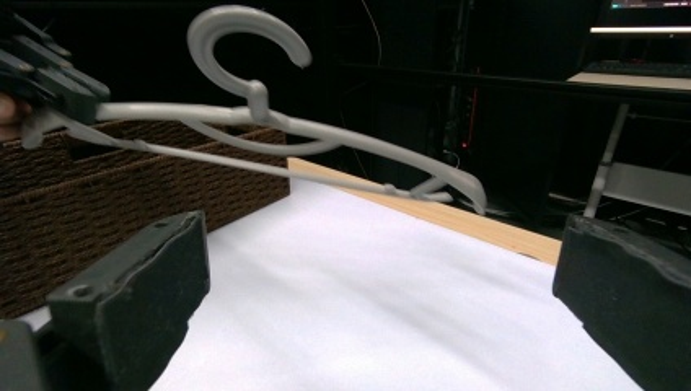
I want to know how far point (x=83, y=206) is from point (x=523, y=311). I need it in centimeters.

46.6 cm or so.

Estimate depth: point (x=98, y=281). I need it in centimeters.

The depth is 6.2 cm.

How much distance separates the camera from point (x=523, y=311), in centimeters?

About 34.9 cm from the camera.

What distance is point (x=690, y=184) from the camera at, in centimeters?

130.8 cm, roughly.

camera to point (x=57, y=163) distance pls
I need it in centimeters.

The depth is 54.4 cm.

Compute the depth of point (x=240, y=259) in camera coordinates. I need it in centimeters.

The depth is 44.3 cm.

